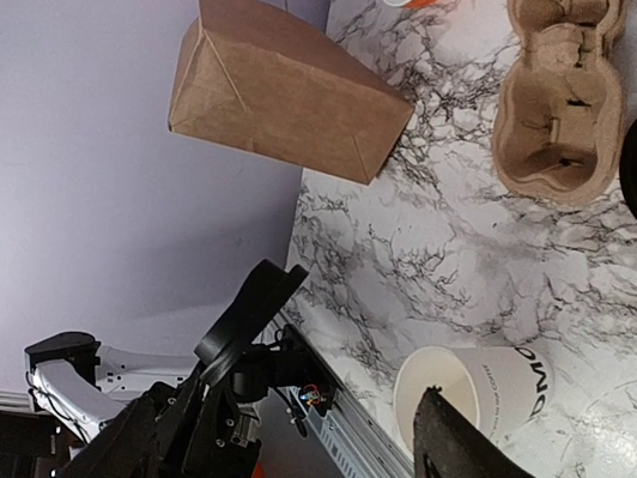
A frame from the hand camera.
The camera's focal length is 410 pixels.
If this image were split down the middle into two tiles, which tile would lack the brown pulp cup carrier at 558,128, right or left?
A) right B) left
B) left

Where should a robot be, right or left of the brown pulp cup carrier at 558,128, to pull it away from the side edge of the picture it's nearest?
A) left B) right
A) left

